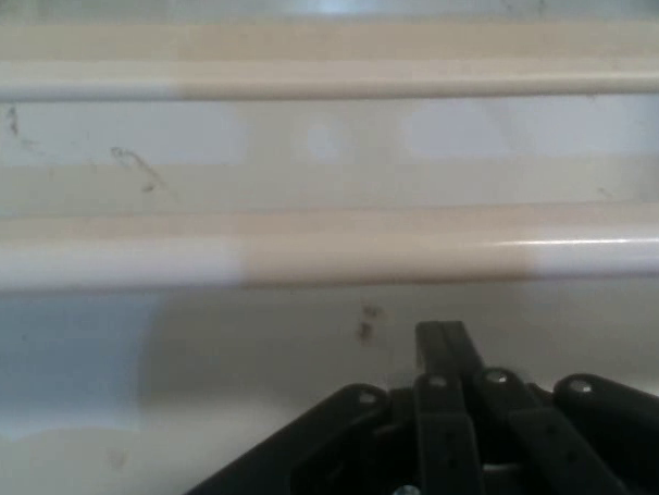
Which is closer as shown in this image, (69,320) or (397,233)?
(397,233)

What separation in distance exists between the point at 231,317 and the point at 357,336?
0.05 metres

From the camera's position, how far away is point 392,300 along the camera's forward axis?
277 mm

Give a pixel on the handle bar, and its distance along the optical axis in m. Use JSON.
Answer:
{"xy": [326, 257], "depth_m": 0.149}

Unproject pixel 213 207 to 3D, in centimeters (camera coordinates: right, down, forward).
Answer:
(-5.2, -1.8, 29.3)

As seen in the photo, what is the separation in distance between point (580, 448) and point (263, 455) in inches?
2.02

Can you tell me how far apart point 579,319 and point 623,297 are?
0.02 meters

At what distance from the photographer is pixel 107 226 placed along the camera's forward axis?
0.15 m

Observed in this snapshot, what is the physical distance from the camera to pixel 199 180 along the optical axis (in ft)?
0.98

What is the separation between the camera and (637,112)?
323mm

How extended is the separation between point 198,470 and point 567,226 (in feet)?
0.54

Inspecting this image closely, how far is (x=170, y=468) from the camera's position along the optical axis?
24.7 cm

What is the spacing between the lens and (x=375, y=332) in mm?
271

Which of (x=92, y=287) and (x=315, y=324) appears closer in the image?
(x=92, y=287)

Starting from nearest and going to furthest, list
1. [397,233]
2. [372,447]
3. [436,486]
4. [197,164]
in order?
[436,486] → [372,447] → [397,233] → [197,164]

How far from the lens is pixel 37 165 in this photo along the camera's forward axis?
0.30m

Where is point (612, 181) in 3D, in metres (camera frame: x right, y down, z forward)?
(0.130, -0.031, 0.306)

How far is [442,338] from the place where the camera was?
0.16 metres
